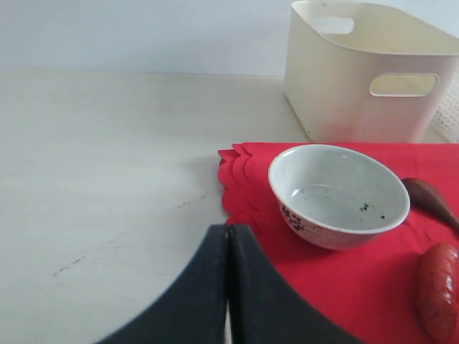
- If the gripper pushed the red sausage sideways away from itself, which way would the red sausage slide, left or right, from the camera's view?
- Right.
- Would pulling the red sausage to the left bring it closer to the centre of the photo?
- Yes.
